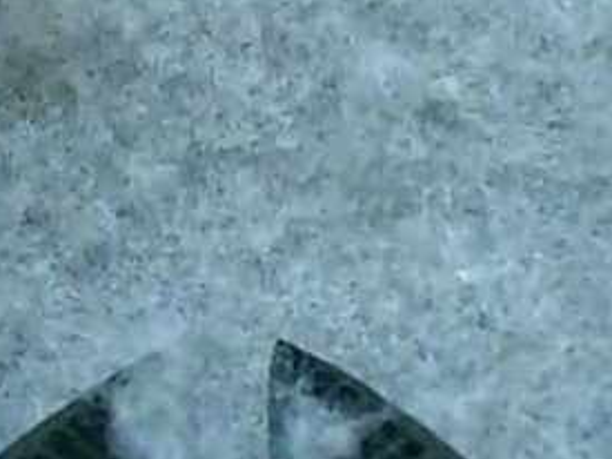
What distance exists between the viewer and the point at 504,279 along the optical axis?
13.4cm

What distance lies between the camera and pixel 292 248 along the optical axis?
0.136 metres

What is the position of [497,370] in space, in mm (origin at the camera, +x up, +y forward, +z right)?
(-18, 133, 25)

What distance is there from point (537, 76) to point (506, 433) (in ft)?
0.153

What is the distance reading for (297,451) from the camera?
4.47 inches

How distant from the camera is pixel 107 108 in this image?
13.8cm

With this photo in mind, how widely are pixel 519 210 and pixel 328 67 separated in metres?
0.032

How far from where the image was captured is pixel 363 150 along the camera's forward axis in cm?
13.6

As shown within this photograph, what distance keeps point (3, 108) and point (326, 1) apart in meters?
0.048

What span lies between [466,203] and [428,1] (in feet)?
0.091

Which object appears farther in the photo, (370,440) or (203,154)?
(203,154)

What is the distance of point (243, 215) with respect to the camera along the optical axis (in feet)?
0.447

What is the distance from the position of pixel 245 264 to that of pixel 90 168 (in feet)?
0.084

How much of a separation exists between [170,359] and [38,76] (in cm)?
4.4

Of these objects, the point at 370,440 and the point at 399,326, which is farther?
the point at 399,326

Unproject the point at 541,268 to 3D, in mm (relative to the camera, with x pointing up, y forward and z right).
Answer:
(-5, 134, 30)

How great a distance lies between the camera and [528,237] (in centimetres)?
13.4

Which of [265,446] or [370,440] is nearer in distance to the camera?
[370,440]

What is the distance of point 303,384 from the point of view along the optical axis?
11.8cm

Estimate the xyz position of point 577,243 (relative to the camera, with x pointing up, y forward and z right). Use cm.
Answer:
(-0.2, 13.4, 3.5)

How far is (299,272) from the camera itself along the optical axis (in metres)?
0.136
